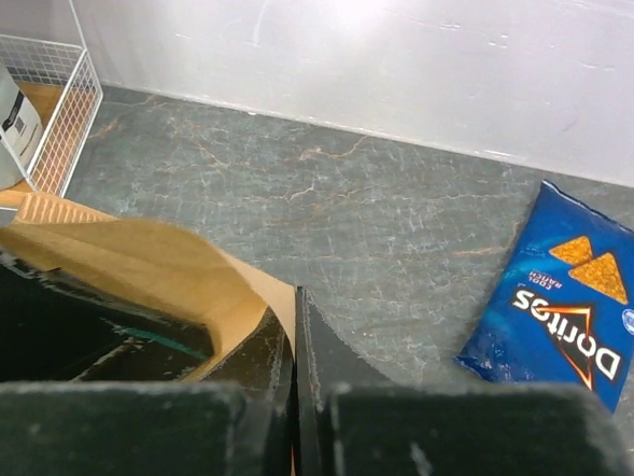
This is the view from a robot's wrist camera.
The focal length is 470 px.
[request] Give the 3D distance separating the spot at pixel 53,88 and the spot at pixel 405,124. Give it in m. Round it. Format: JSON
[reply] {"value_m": 0.48}
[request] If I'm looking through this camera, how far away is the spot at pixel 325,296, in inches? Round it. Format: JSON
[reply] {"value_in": 21}
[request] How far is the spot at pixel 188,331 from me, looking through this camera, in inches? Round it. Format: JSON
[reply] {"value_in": 6}
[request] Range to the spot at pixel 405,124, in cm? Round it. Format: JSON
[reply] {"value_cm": 65}
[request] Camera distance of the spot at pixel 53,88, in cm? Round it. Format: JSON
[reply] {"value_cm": 61}
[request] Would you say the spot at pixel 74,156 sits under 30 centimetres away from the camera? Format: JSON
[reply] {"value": false}
